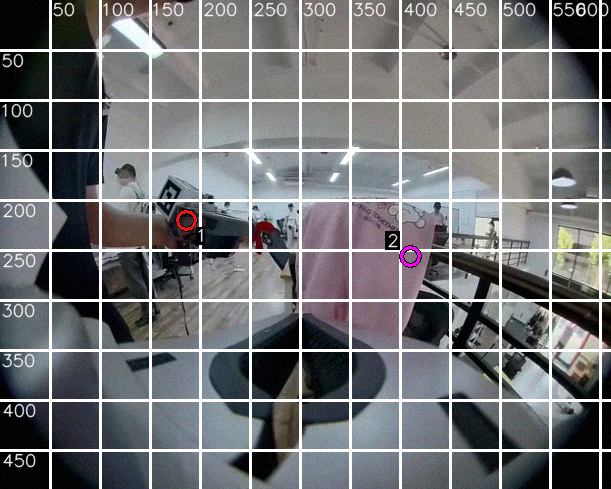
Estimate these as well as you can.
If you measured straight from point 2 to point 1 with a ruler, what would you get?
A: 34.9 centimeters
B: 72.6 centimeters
A
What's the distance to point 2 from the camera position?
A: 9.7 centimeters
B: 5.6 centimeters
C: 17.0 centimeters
C
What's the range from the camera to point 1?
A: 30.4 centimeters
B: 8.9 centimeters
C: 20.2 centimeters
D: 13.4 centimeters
C
